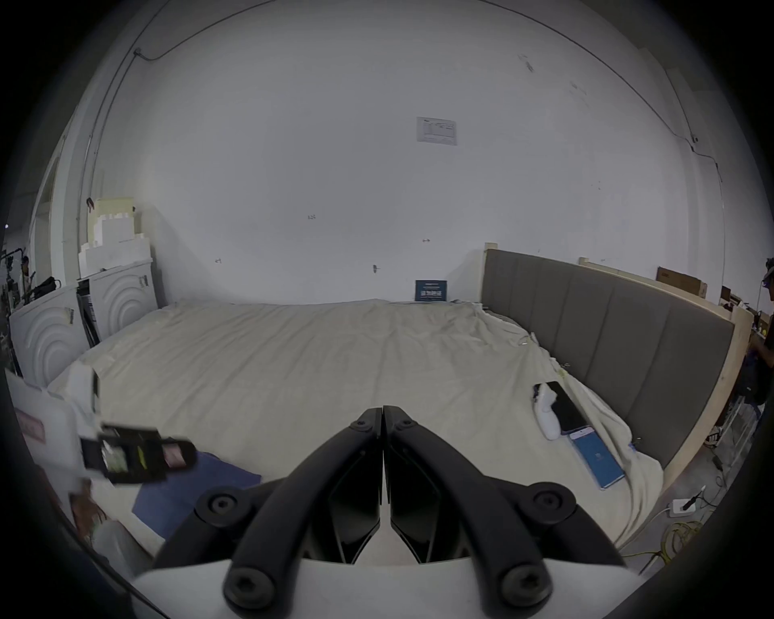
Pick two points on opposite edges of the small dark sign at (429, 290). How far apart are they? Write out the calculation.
Physical size ≈ 17.8 cm
Edge pixels: (415, 290), (446, 290)
Size in pixels = 446 - 415 = 31 px
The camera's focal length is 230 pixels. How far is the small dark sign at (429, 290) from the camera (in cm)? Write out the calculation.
Depth = focal length × physical size / size in pixels = 230 × 17.8 / 31 = 132.1 cm
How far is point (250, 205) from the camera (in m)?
1.063
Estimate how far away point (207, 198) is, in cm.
101.8
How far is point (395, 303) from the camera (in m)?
1.184
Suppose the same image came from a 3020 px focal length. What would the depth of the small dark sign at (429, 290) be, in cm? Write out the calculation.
Depth = focal length × physical size / size in pixels = 3020 × 17.8 / 31 = 1734.1 cm
